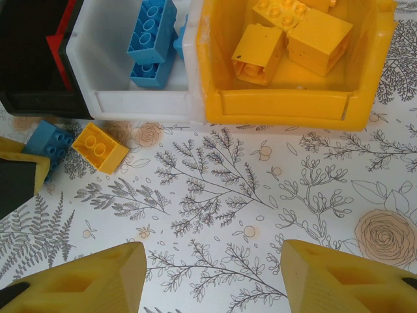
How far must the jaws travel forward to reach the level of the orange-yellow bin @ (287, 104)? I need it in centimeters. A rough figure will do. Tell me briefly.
12 centimeters forward.
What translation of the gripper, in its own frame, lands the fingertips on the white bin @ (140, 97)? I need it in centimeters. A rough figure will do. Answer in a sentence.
You'd move 6 centimeters left, 2 centimeters up and 16 centimeters forward.
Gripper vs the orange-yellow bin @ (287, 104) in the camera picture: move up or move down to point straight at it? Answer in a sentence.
Head up to aim at the orange-yellow bin @ (287, 104).
